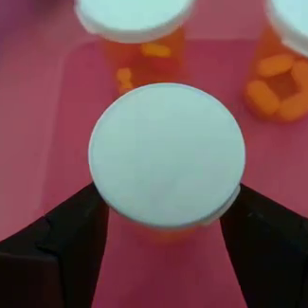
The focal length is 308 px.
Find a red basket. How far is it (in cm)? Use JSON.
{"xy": [12, 137], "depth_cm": 16.0}
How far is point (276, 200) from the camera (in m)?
0.14
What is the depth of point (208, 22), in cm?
17.8
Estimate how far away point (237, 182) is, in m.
0.07
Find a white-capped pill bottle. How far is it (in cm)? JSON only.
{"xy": [168, 155], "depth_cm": 7.6}
